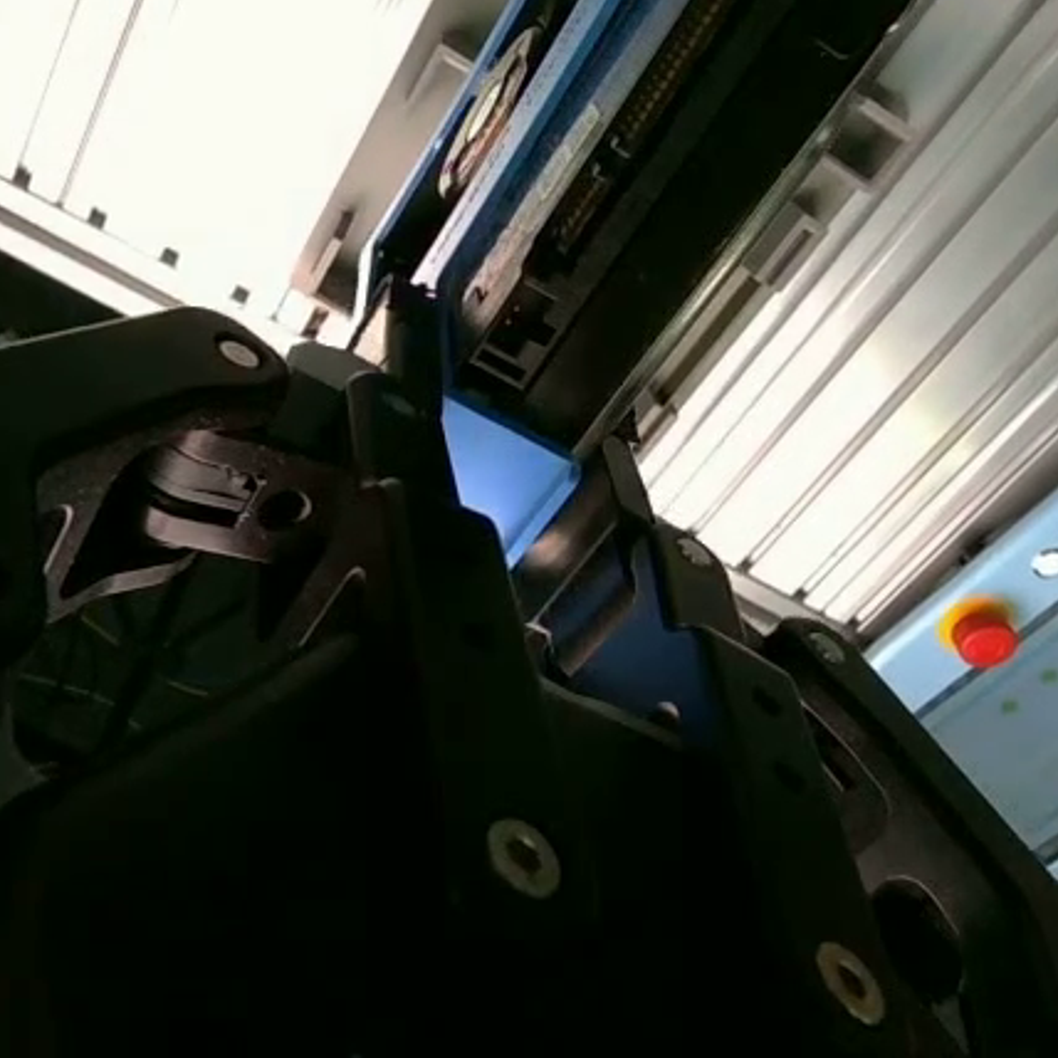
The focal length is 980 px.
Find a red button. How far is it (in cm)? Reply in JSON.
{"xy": [980, 636], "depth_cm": 50.4}
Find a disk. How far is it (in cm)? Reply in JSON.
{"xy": [604, 147], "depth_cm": 12.8}
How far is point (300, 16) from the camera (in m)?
0.430
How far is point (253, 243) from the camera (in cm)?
48.2
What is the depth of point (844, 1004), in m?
0.068
